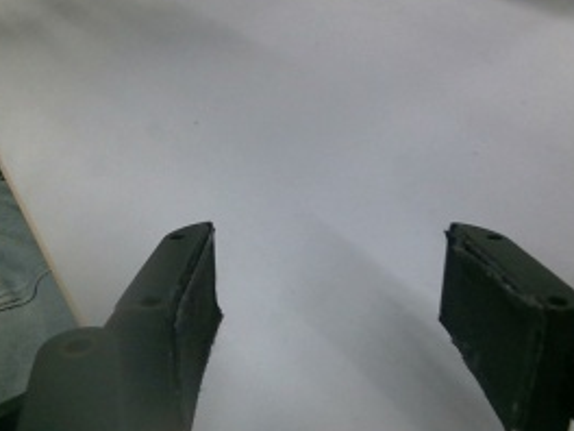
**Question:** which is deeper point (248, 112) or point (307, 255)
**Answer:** The farther one is point (248, 112).

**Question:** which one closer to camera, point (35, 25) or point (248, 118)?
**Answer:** The nearer one is point (248, 118).

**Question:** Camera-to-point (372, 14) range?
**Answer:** The depth is 21 cm.

